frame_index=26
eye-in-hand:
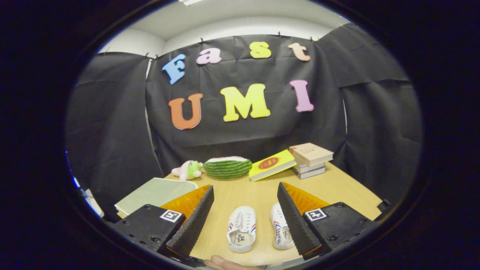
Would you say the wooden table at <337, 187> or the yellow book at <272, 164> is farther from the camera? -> the yellow book
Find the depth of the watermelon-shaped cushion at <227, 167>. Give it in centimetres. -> 65.6 centimeters
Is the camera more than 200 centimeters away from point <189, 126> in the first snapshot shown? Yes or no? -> no
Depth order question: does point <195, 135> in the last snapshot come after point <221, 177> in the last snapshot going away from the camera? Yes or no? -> yes
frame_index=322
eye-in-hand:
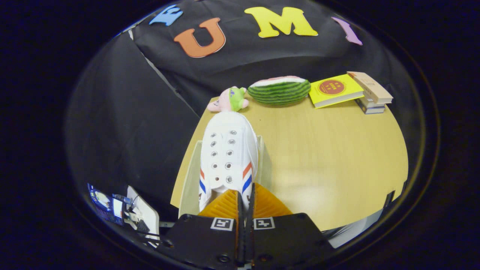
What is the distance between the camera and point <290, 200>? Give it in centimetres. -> 29.5 centimeters
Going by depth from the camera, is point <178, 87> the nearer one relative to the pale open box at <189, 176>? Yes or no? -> no
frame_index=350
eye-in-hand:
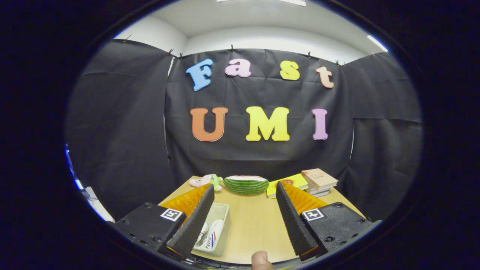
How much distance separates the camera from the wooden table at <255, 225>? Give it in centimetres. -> 42.0 centimeters
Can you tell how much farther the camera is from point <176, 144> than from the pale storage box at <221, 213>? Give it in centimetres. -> 60.6 centimeters
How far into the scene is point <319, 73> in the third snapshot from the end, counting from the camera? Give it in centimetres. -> 85.6 centimeters
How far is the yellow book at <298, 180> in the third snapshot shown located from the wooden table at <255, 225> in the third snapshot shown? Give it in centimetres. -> 45.8 centimeters
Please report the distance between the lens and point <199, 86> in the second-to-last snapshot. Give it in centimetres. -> 79.4 centimeters
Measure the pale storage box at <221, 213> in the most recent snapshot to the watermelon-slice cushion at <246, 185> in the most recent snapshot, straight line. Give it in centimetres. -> 31.4 centimeters
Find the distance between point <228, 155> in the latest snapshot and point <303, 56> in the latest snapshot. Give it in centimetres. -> 147.1 centimeters
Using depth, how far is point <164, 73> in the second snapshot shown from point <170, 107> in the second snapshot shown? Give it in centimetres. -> 33.8 centimeters
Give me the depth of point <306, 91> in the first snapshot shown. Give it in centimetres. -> 89.1 centimeters
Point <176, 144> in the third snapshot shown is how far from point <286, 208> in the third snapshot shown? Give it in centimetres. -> 111.8 centimeters
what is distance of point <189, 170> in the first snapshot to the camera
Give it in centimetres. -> 67.2 centimeters
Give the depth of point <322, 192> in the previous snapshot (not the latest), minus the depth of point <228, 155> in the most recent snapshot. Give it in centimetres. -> -70.8 centimeters
